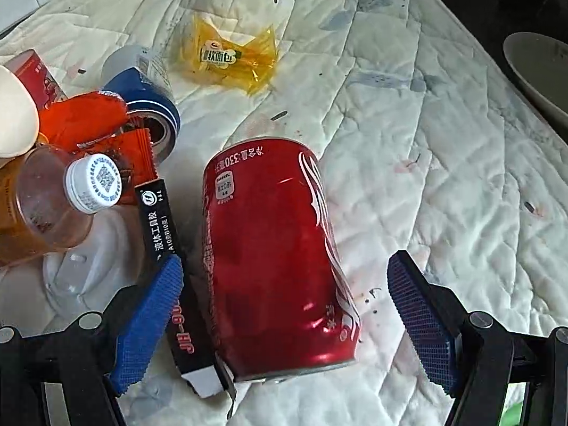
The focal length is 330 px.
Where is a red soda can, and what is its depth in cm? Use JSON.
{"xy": [281, 306], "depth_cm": 10.8}
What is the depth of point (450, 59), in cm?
27.2
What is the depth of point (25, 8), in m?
0.303
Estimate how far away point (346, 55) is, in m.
0.305
